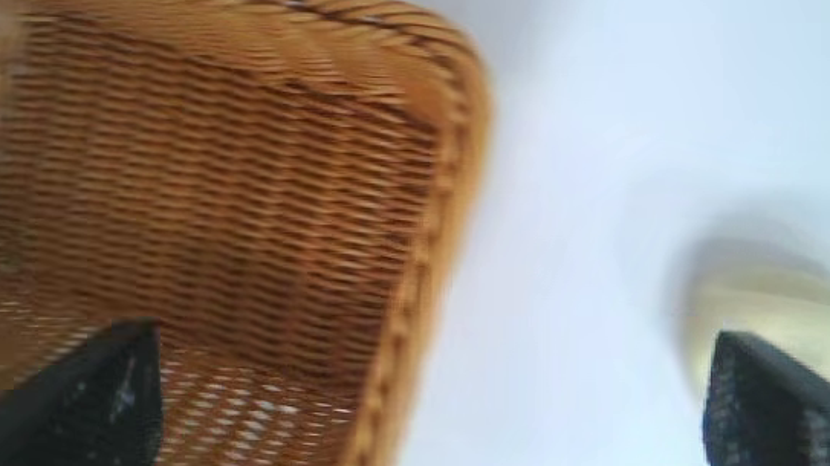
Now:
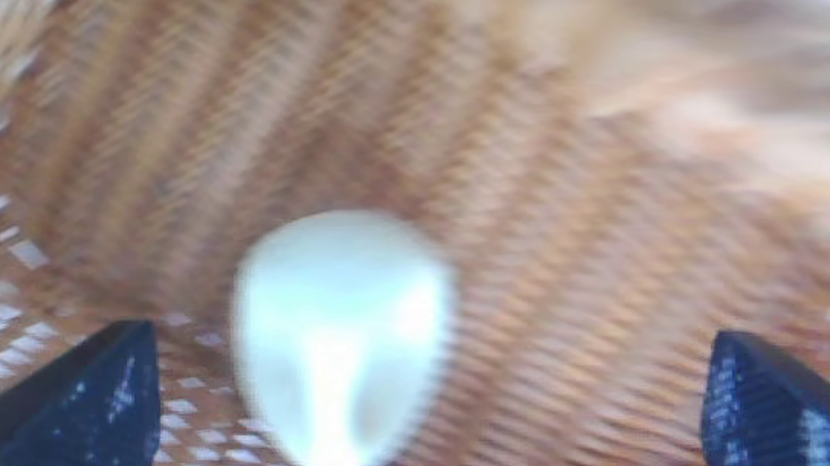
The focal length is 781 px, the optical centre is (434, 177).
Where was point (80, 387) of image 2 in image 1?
on the gripper
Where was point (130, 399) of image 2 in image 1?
on the gripper
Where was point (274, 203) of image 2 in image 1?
[120, 196]
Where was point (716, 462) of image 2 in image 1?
on the gripper
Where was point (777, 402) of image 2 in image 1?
on the gripper
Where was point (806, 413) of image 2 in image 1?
on the gripper
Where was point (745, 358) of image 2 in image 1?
on the gripper
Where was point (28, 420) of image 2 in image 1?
on the gripper
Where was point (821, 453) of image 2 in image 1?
on the gripper
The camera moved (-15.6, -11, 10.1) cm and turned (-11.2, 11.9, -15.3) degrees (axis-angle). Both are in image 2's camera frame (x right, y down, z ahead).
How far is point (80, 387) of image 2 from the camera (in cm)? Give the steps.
Same point in image 1: it moves with the camera, so can't triangulate
Depth ≈ 9.5 cm
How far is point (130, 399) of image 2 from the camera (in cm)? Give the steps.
Same point in image 1: it moves with the camera, so can't triangulate
Depth ≈ 11.0 cm
